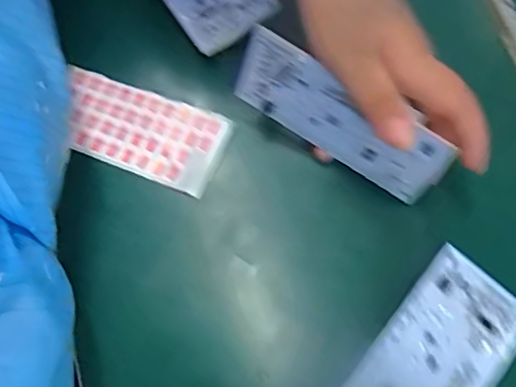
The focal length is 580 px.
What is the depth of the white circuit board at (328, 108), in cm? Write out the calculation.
Edges: (243, 55), (443, 178)
Real span ≈ 12.6 cm
Span in the image = √((443 - 243)² + (178 - 55)²) = 235 px
Depth = focal length × real span / span in the image = 580 × 12.6 / 235 = 31.1 cm
